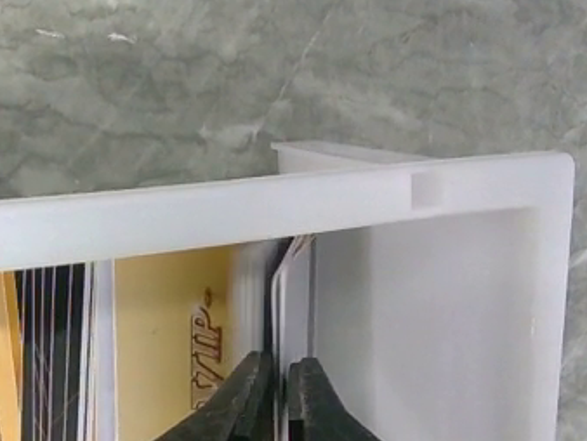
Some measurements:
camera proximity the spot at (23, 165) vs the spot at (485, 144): The spot at (23, 165)
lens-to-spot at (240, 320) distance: 17.5 cm
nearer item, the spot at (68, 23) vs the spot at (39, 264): The spot at (39, 264)
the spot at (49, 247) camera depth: 10.8 cm
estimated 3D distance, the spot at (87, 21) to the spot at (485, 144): 12.5 cm
